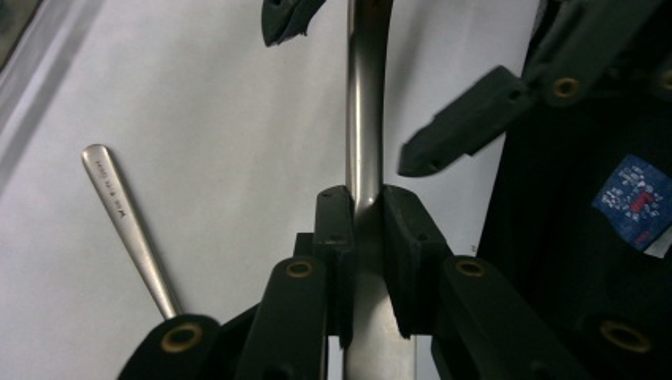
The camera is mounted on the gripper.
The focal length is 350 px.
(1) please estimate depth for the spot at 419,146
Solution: 0.109 meters
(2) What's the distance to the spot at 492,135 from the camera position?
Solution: 0.095 meters
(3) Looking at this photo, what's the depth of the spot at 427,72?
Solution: 0.185 meters
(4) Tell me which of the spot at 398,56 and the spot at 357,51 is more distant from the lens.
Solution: The spot at 398,56
